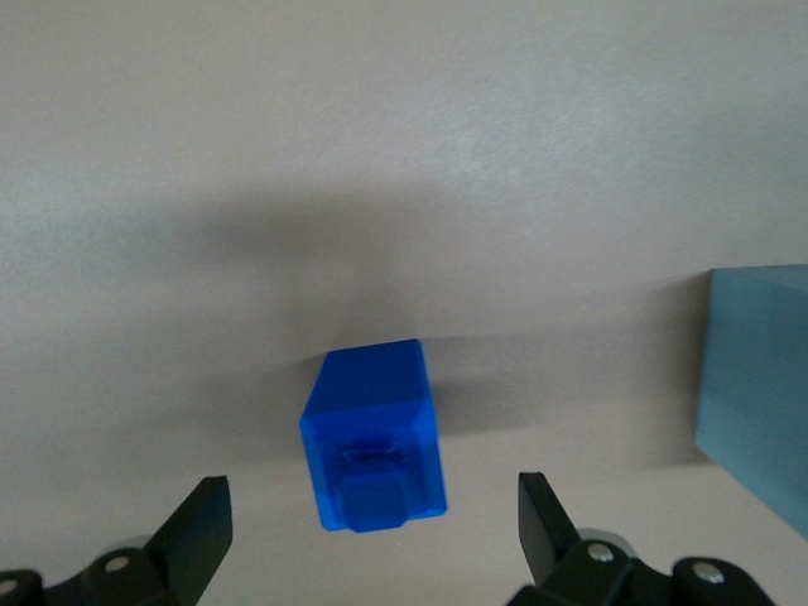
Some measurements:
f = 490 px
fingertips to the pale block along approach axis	4.2 cm.
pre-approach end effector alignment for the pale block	Right: 14.9 cm and up: 1.7 cm.
